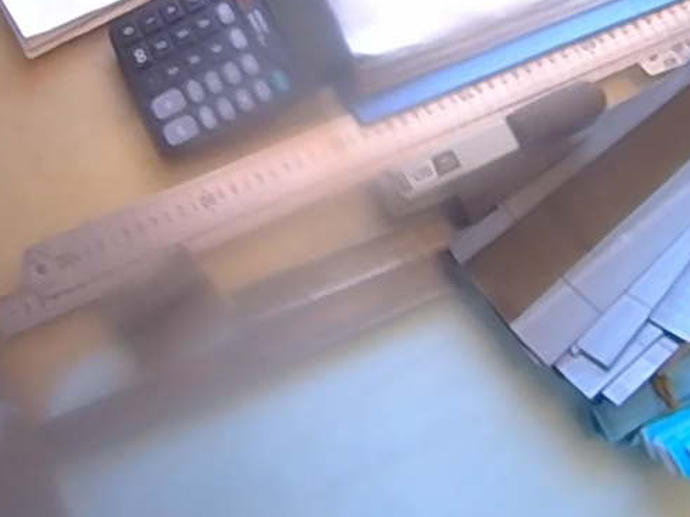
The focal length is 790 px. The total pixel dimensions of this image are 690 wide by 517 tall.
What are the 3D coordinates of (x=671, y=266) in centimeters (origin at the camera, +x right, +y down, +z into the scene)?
(20.7, 0.4, 55.9)

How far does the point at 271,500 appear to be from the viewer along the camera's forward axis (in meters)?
0.517

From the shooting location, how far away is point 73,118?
55.1 cm

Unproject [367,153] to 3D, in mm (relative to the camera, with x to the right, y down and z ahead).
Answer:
(13, -75, 570)

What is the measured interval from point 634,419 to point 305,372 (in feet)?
0.684

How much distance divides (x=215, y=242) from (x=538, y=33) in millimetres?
278

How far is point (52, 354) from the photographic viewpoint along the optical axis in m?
0.514

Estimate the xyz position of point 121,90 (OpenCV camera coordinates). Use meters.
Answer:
(-0.163, -0.122, 0.555)

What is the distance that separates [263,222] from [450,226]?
125mm

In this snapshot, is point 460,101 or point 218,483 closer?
point 218,483

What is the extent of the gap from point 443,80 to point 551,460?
10.56 inches

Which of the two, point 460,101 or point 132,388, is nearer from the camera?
point 132,388

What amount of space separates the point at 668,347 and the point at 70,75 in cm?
44.3

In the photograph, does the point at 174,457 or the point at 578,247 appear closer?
the point at 174,457

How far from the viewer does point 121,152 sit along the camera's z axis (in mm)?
548

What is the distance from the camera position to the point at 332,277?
1.759 feet

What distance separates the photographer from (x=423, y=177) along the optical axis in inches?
20.83

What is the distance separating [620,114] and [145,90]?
328 mm

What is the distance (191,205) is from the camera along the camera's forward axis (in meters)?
0.541

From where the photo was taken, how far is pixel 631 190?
579 mm

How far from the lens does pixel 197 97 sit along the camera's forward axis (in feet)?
1.798
